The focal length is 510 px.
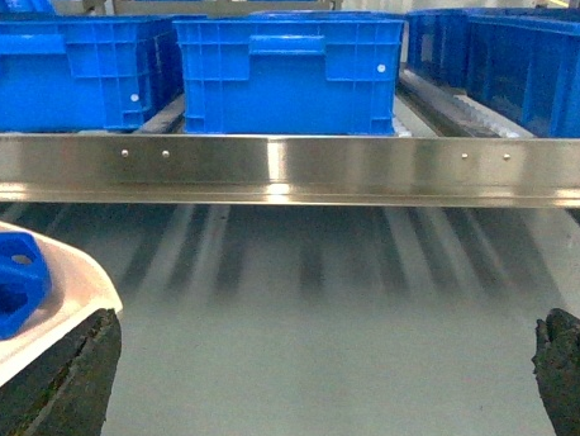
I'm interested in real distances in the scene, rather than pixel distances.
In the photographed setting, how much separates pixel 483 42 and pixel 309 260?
569 millimetres

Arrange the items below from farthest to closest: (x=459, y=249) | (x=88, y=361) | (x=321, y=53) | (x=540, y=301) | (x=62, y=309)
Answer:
1. (x=459, y=249)
2. (x=540, y=301)
3. (x=321, y=53)
4. (x=62, y=309)
5. (x=88, y=361)

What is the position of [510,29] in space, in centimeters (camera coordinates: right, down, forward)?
(38.4, -32.8, 88.4)

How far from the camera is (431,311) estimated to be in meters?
0.94

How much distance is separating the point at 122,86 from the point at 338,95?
1.088 feet

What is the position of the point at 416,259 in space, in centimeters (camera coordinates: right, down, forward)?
(26.6, 8.8, 108.3)

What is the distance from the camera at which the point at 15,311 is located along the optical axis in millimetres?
260

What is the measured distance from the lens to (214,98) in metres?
0.73

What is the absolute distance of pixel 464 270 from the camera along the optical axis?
1049 mm

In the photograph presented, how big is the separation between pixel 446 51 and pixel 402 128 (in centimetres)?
57.1

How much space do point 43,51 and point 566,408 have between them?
0.81 meters

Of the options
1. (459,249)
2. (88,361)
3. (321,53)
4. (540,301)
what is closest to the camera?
(88,361)

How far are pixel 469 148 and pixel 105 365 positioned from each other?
2.283 feet

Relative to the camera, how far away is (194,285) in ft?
3.29

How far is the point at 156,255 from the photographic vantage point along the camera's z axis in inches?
43.29

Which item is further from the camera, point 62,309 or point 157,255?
point 157,255

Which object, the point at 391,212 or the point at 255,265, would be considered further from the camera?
the point at 391,212

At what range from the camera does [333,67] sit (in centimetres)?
71.2

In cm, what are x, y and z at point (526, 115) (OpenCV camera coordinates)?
(39.0, -16.9, 84.2)

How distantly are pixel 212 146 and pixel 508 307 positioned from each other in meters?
0.63

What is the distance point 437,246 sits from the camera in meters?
1.12

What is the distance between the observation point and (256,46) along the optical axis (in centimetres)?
69.5

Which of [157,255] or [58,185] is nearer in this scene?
[58,185]
